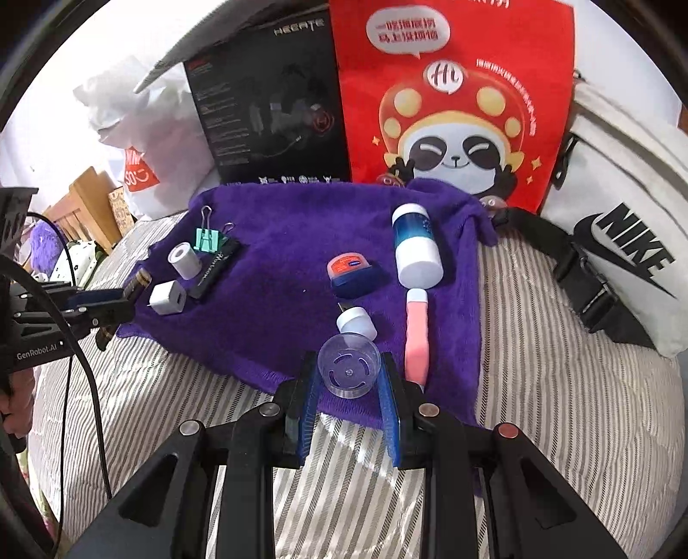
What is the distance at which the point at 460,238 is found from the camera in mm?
220

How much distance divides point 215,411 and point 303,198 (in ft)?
0.77

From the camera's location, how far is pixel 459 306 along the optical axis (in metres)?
0.18

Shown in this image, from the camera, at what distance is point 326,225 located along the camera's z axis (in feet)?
0.91

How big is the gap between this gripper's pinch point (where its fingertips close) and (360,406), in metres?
0.03

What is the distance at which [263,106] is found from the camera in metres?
0.25

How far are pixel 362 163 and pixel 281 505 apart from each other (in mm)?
322

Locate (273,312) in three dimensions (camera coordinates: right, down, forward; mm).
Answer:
(-64, 18, 216)

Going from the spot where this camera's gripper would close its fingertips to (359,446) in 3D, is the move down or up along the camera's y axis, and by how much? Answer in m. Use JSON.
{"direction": "down", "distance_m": 0.062}

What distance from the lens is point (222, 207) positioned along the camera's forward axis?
0.31m

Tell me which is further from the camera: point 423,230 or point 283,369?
point 423,230

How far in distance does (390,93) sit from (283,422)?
0.27 meters

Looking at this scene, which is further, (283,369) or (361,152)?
(361,152)

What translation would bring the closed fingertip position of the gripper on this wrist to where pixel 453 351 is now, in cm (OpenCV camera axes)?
(6.6, 0.2, 2.9)

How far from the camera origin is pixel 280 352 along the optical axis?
19.4cm

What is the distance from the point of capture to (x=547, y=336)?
0.18 metres

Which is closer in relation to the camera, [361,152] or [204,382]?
[204,382]

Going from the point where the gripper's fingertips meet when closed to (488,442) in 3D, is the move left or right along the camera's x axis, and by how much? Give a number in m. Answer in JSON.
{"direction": "right", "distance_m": 0.041}

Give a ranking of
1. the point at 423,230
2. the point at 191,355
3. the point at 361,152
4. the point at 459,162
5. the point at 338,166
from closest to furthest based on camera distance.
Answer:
the point at 191,355 → the point at 423,230 → the point at 459,162 → the point at 361,152 → the point at 338,166

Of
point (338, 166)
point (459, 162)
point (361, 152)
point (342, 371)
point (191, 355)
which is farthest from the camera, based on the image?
point (338, 166)

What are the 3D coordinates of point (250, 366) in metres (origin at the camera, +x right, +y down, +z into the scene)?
(-0.062, 0.047, 0.152)

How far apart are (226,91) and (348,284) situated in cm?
28.8

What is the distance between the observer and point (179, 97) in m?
0.25

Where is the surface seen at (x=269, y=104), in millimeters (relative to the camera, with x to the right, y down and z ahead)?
(-94, -220, 244)

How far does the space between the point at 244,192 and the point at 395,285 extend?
227 millimetres

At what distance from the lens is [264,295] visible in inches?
9.02

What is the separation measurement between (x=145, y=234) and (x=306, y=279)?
34.7 centimetres
